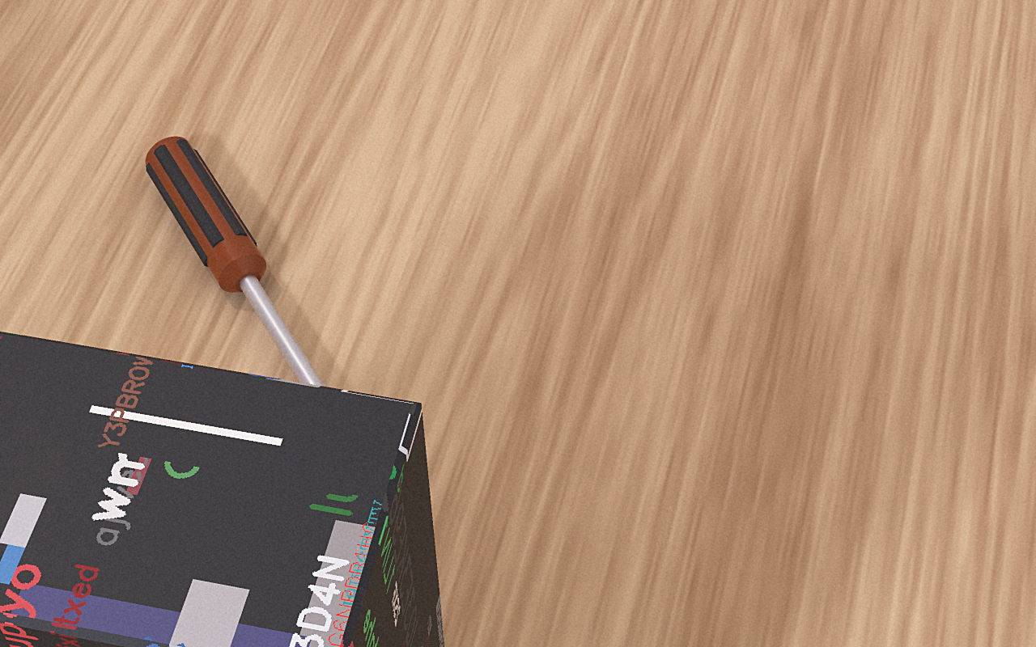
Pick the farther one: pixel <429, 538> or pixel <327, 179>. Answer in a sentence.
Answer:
I'd go with pixel <327, 179>.
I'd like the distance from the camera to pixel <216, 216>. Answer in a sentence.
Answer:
It's roughly 41.3 cm from the lens.
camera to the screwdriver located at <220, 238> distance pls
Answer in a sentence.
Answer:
It's 40.8 cm away.
